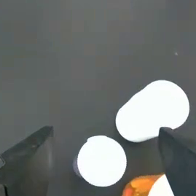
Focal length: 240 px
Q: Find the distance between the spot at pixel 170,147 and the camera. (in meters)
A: roughly 0.095 meters
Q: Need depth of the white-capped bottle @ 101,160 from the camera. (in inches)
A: roughly 5.1 inches
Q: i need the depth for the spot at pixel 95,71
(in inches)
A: roughly 8.4 inches
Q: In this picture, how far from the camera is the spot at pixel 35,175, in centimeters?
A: roughly 7.8 centimeters
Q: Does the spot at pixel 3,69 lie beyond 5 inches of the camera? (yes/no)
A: yes
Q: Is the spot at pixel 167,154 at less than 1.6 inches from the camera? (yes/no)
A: no
